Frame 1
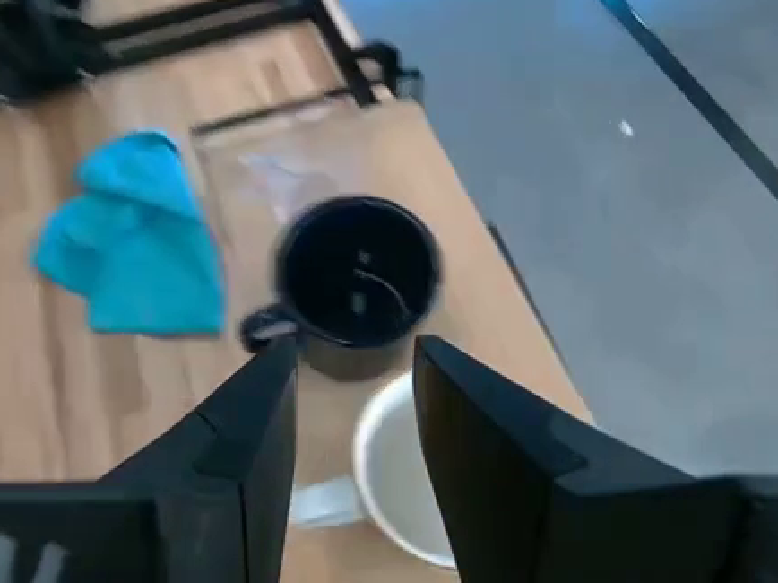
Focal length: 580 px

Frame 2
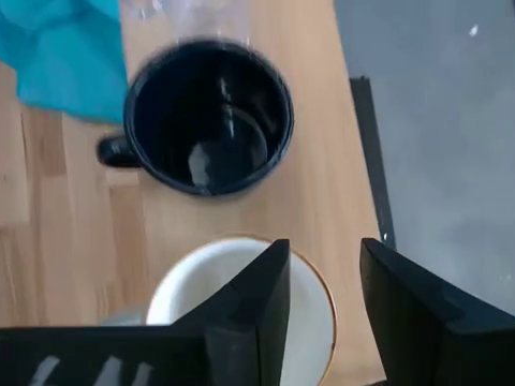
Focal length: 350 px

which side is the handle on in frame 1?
Left.
